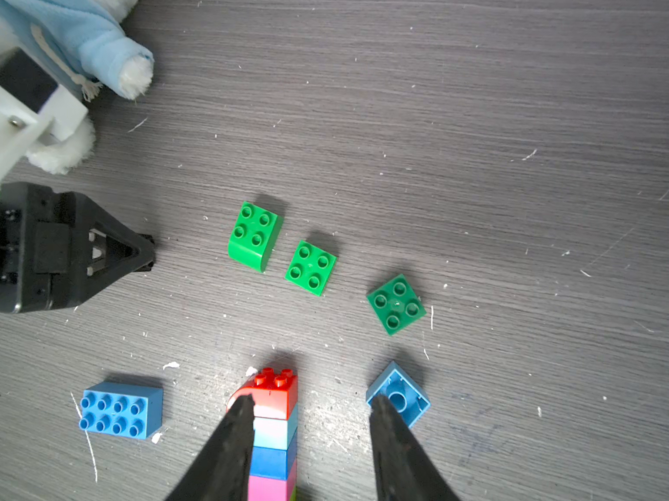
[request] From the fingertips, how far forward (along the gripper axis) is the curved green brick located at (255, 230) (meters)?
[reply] About 0.153m along the axis.
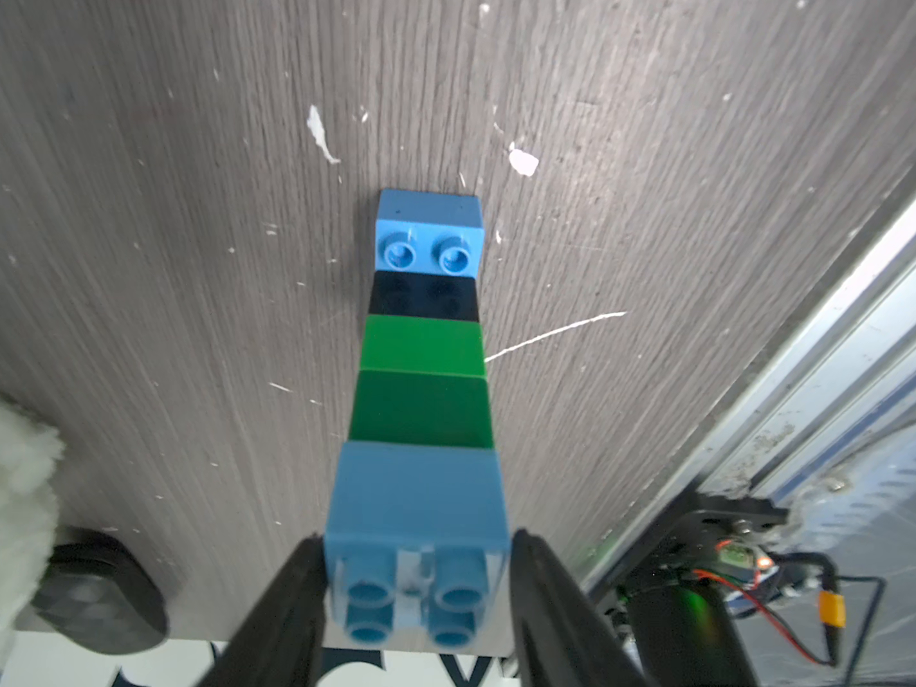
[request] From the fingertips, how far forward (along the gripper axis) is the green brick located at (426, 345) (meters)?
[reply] About 0.035m along the axis.
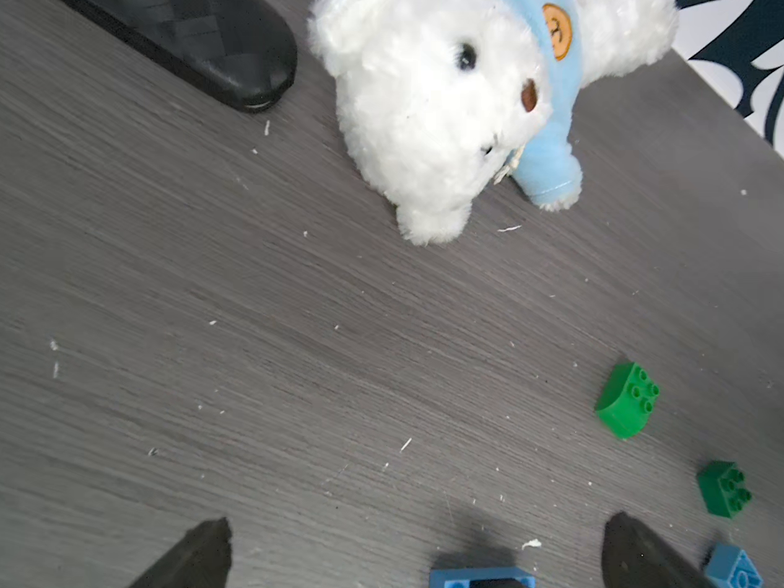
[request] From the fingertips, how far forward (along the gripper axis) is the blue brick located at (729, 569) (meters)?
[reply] About 0.142m along the axis.
